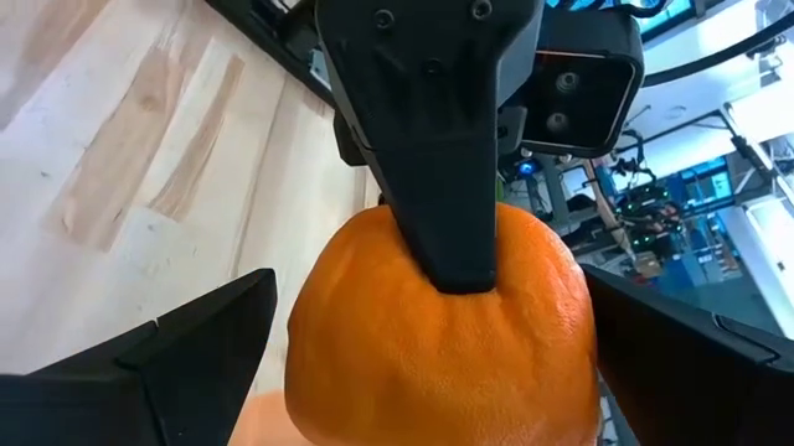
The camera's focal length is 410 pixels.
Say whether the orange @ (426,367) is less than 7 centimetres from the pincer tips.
yes

